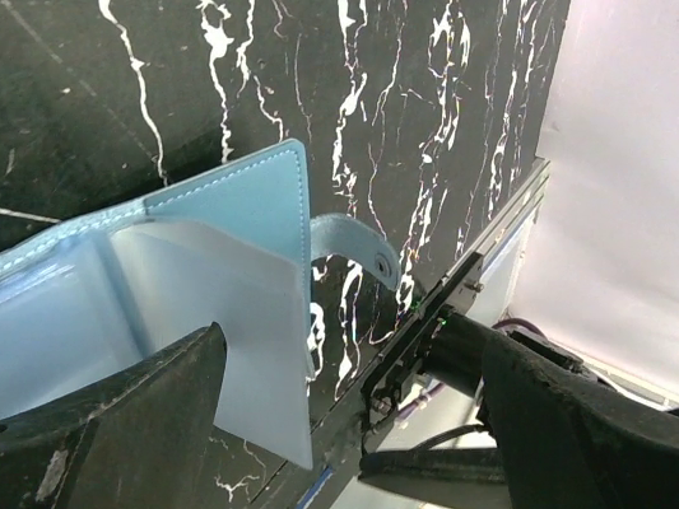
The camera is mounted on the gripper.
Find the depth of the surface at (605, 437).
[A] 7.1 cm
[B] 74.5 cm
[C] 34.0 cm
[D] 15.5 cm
[A]

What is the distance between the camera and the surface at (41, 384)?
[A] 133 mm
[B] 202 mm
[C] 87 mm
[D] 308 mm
[A]

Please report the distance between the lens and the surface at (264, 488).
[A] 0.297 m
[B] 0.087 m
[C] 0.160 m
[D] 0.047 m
[A]

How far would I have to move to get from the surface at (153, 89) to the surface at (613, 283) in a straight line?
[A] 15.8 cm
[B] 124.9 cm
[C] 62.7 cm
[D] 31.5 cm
[C]

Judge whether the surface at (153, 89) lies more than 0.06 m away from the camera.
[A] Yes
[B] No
[A]

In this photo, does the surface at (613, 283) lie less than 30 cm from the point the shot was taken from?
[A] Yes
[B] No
[B]

